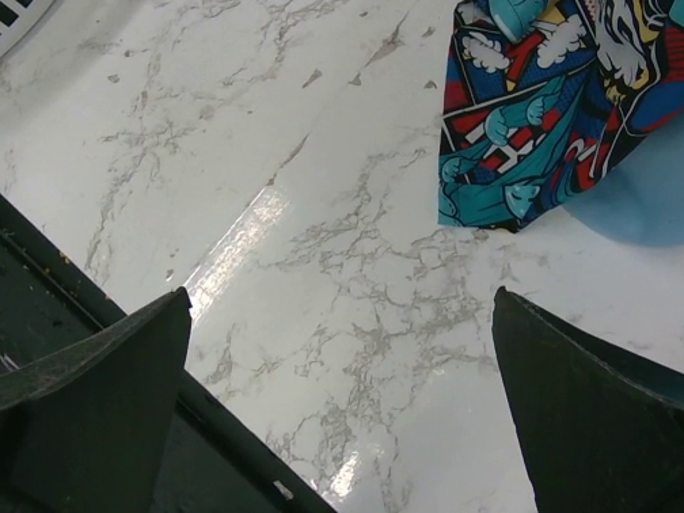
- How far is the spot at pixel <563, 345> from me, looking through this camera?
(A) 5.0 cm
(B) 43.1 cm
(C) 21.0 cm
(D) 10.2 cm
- (D)
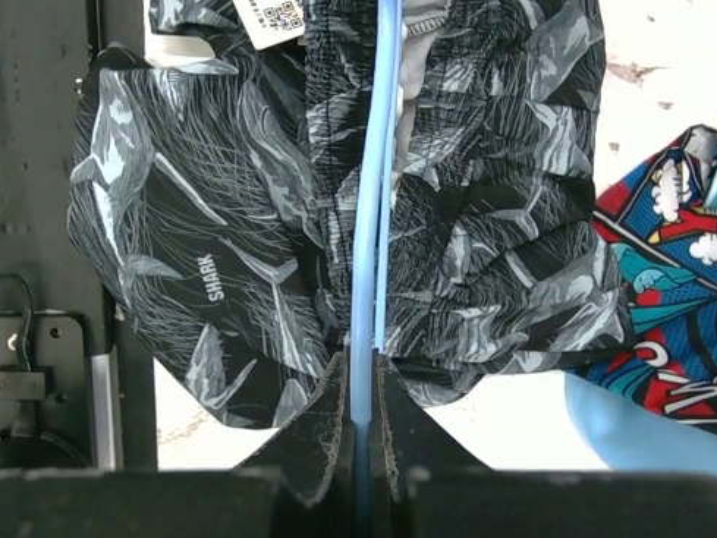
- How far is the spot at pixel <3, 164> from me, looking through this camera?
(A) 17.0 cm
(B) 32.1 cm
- (B)
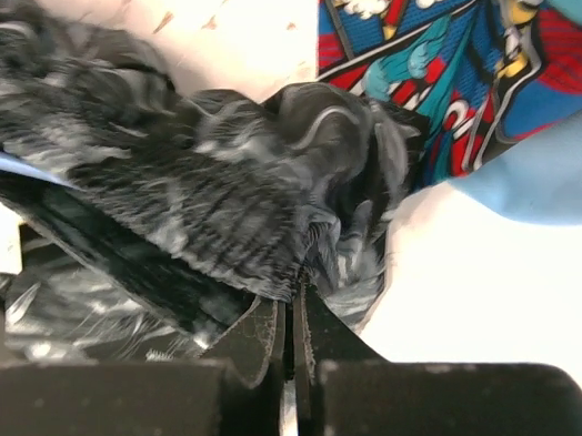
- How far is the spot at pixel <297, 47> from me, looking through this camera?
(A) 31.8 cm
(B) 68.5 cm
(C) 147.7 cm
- (A)
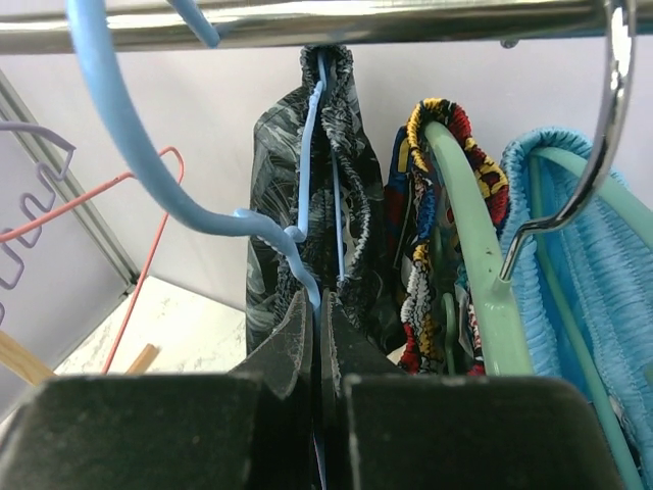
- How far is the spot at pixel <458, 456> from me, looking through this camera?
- 3.0 cm.
